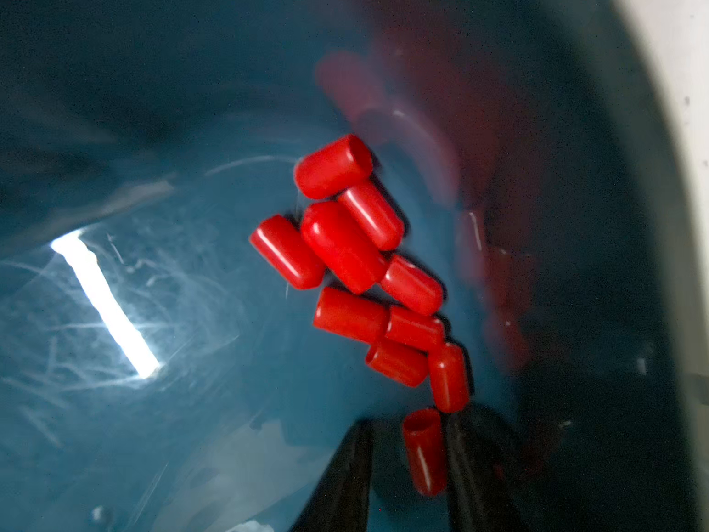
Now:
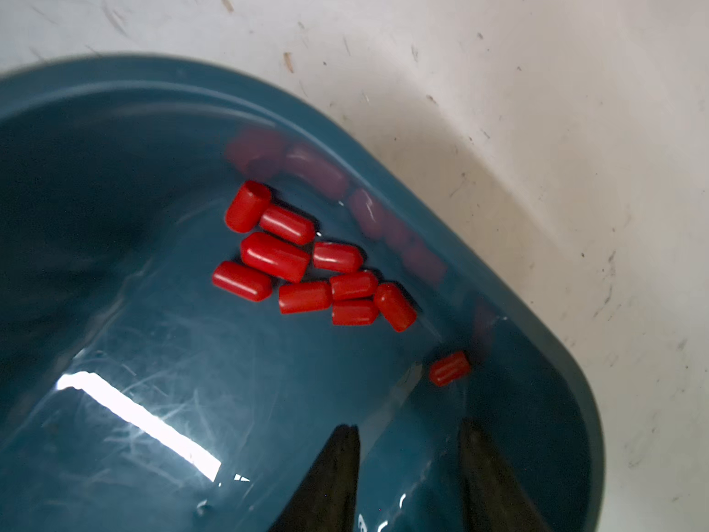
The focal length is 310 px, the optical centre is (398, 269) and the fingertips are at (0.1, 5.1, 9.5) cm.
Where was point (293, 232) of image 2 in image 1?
[376, 230]
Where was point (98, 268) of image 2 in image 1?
[93, 153]
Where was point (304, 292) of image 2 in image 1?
[353, 312]
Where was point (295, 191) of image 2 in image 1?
[399, 174]
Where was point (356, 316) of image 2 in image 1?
[399, 368]
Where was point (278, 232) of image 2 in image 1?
[359, 221]
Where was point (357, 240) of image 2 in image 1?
[443, 271]
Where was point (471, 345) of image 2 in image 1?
[515, 454]
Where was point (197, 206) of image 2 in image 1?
[262, 133]
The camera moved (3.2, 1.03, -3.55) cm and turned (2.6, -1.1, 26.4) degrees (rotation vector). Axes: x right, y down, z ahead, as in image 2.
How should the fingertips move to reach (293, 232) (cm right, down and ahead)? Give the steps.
Same point in image 1: (376, 230)
Lens distortion: small
Corrected for the turn = (376, 230) rotated by (-2.6, 1.1, -26.4) degrees = (370, 256)
Disparity in x = 370 - 293 = 77 px
Pixels from centre = 370 - 398 = -28 px
Depth = (focal length * move right - pixels from centre * move ahead) / disparity = (310 * 3.2 - (-28) * (-3.55)) / 77 = (992 - 99.4) / 77 = 892.6 / 77 = 11.6 cm
Right of the camera = (x - centre x) * depth / focal length = (293 - 398) * 11.6 / 310 = -3.9 cm
Down from the camera = (y - centre y) * depth / focal length = (232 - 269) * 11.6 / 310 = -1.4 cm
From the fingertips = (right, down, depth) - fingertips = (-3.9, -1.4, 11.6) - (0.1, 5.1, 9.5) = (-4.0, -6.5, 2.1) cm
Between the fingers? no
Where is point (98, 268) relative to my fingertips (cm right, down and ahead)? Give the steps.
Same point in image 1: (93, 153)
Lens distortion: small, but non-square pixels can throw off triangulation
Depth by eye ≈ 10.0 cm
Right of the camera = (x - centre x) * depth / focal length = (98 - 398) * 10.0 / 310 = -9.7 cm
Down from the camera = (y - centre y) * depth / focal length = (268 - 269) * 10.0 / 310 = 0.0 cm
From the fingertips = (right, down, depth) - fingertips = (-9.7, 0.0, 10.0) - (0.1, 5.1, 9.5) = (-9.8, -5.1, 0.5) cm
Between the fingers? no
